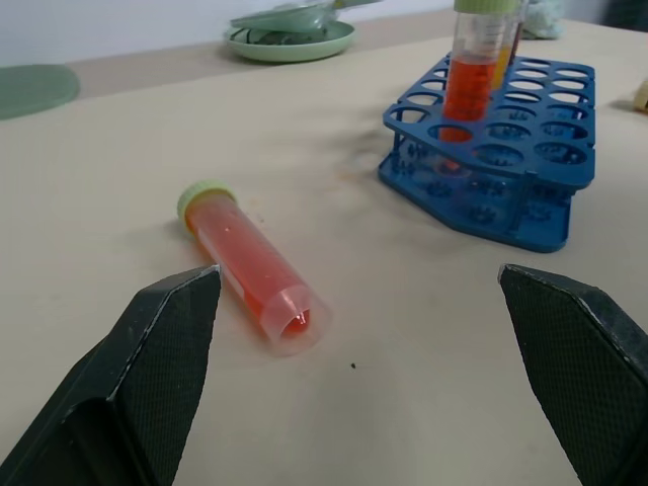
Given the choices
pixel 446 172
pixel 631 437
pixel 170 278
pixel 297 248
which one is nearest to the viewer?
pixel 631 437

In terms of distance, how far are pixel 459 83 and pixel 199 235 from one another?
0.184 meters

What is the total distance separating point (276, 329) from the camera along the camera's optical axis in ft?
0.568

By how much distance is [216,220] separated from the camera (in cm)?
21.4

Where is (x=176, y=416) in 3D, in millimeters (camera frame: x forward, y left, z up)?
(73, 27, -31)

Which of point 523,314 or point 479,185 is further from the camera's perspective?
point 479,185

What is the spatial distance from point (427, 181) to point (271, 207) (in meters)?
0.108

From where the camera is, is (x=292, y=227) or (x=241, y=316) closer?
(x=241, y=316)

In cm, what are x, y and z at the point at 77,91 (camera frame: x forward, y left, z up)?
(46.1, 28.5, 18.0)

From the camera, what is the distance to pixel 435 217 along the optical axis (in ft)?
0.832

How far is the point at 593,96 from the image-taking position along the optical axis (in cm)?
29.7

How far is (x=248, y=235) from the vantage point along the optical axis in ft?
0.668

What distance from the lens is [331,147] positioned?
33.0 cm

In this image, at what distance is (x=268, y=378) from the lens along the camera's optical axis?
16.1 cm

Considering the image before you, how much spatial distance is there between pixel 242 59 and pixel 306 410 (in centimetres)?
53.9

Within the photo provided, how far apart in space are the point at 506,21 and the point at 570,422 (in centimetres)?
23.7

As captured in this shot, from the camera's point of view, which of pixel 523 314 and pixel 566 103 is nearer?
pixel 523 314

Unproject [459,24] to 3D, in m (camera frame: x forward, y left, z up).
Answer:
(0.234, -0.080, 0.131)

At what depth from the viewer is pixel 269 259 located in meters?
0.191

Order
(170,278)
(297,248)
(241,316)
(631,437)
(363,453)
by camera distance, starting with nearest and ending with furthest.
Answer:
1. (631,437)
2. (170,278)
3. (363,453)
4. (241,316)
5. (297,248)

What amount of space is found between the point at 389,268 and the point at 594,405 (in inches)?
5.85

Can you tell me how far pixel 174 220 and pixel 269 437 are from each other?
0.520ft

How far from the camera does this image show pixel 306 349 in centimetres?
17.2
